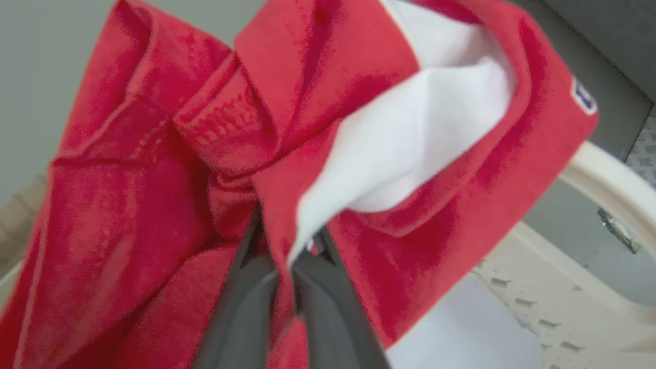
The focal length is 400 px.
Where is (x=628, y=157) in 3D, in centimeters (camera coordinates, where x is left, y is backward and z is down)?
(-25.3, -36.0, -2.3)

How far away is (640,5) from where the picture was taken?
25.3 centimetres

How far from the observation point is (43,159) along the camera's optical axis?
8.81 inches

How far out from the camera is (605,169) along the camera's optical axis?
104 millimetres

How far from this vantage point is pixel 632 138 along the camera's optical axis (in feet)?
1.19

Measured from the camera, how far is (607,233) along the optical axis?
1.136 feet

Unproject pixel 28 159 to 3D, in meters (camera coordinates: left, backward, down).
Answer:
(0.184, -0.221, -0.015)

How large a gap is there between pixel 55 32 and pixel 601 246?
1.448 ft

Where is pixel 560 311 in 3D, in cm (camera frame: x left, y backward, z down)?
(-8.4, -15.4, 4.6)

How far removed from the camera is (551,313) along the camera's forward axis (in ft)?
0.52

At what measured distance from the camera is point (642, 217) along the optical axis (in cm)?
10.3

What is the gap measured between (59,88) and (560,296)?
0.29 metres

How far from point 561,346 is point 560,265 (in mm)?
40

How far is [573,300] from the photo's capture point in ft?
0.48

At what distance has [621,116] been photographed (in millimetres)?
355
